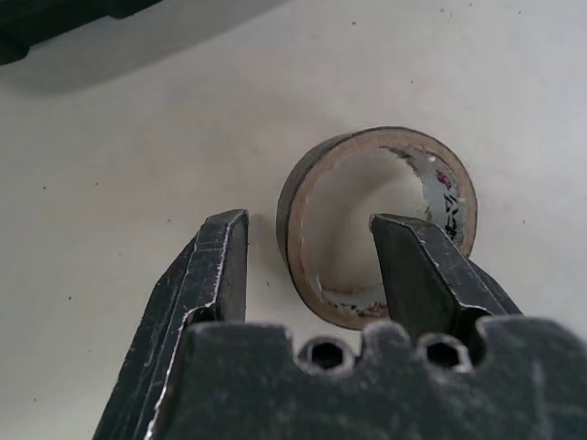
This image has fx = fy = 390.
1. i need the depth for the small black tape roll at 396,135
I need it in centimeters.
10.3
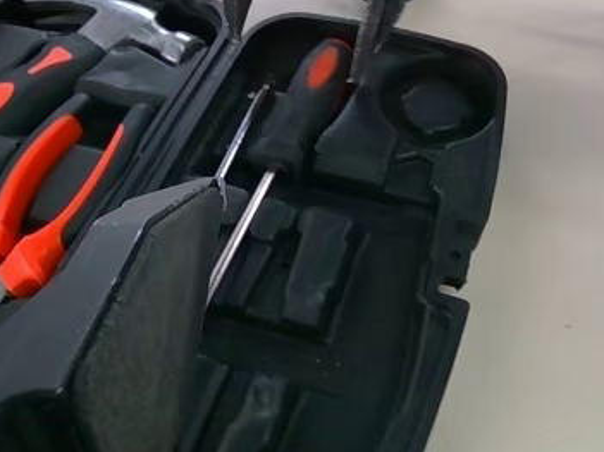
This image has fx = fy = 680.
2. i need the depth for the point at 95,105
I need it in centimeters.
33.7
